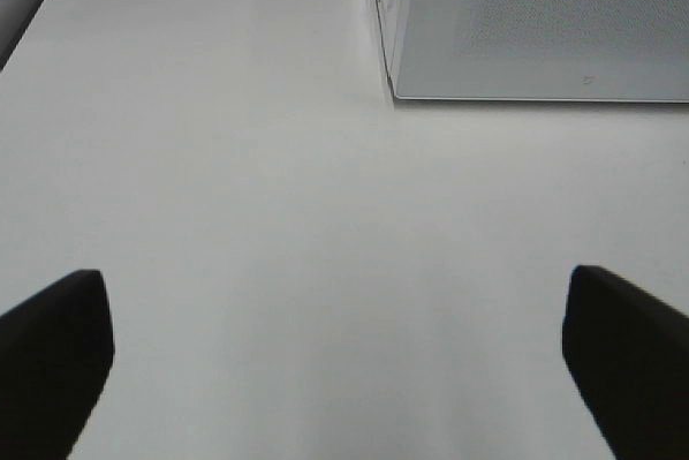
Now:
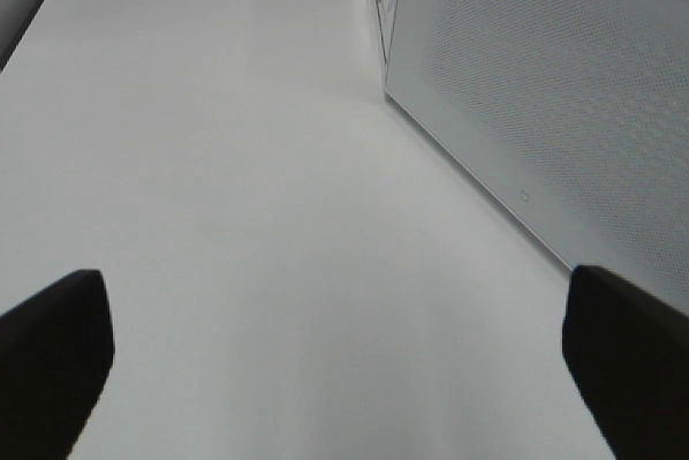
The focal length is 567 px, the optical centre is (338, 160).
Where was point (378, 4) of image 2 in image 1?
[378, 4]
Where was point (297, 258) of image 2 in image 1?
[297, 259]
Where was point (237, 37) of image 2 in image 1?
[237, 37]
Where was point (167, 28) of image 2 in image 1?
[167, 28]
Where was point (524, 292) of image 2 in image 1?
[524, 293]
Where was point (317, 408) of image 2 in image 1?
[317, 409]
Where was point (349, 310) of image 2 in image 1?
[349, 311]
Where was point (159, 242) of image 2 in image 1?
[159, 243]
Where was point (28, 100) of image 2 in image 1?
[27, 101]
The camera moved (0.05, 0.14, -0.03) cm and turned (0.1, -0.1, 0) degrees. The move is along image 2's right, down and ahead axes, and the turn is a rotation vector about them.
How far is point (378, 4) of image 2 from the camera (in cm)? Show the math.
Same point in image 1: (378, 4)
Lens distortion: small
Without the rotation = (378, 4) rotated by (-0.1, 0.1, 0) degrees = (379, 5)
Disparity in x = 379 − 378 = 1 px, too small to triangulate
Estimated depth ≈ 61.1 cm
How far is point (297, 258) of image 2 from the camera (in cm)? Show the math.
Same point in image 1: (297, 259)
Lens distortion: small
Without the rotation = (297, 259) rotated by (-0.1, 0.1, 0) degrees = (298, 260)
Disparity in y = 260 − 258 = 2 px, too small to triangulate
Estimated depth ≈ 41.3 cm
